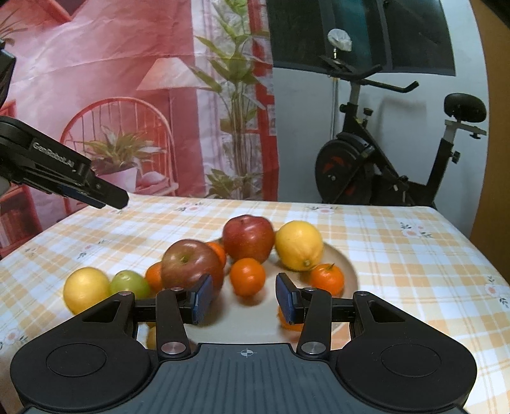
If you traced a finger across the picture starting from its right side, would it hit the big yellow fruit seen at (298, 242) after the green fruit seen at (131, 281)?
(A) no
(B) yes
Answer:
(A)
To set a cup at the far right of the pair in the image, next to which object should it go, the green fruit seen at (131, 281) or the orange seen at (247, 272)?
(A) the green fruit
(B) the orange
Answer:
(B)
